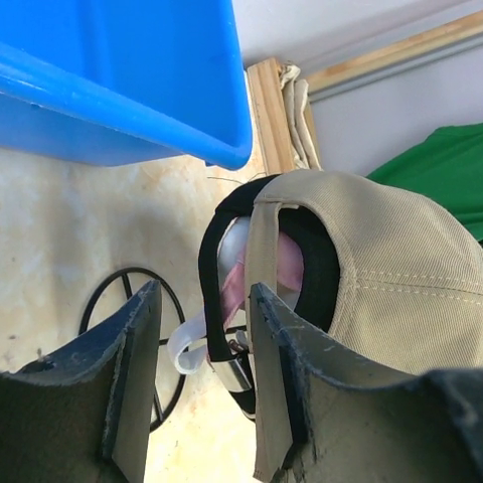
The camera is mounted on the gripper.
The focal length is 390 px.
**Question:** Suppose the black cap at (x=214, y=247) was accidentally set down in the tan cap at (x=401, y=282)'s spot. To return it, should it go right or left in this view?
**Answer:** Left

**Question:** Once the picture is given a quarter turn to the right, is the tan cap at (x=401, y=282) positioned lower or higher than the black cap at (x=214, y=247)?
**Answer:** Lower

